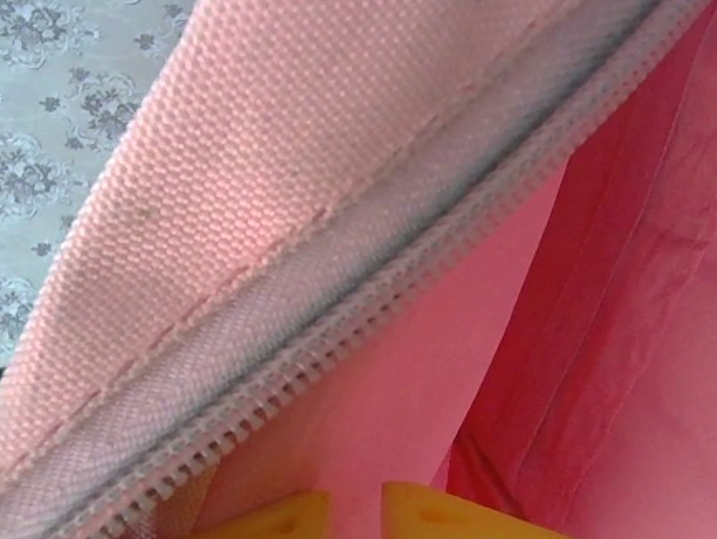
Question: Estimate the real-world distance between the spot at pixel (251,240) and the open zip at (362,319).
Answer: 1.3 cm

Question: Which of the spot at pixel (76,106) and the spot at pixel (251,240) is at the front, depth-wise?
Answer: the spot at pixel (251,240)

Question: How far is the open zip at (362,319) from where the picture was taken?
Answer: 6.4 cm

